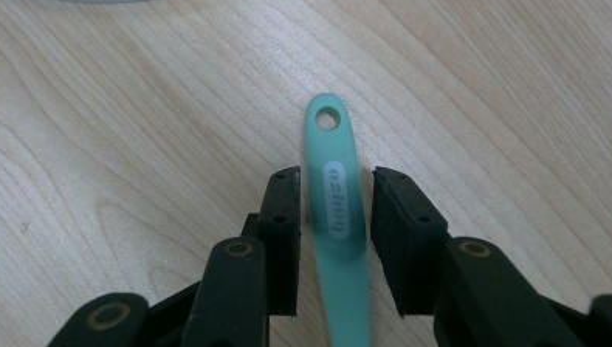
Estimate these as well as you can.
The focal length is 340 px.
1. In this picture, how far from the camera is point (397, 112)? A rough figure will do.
0.12m
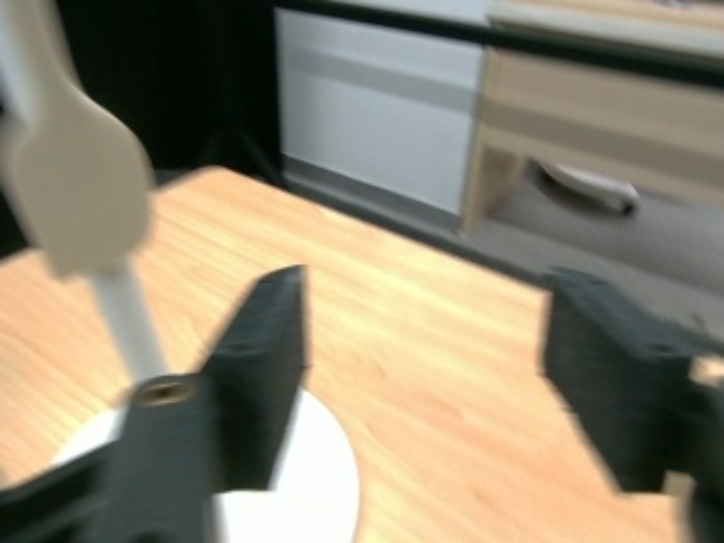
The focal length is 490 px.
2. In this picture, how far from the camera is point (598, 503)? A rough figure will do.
0.33m
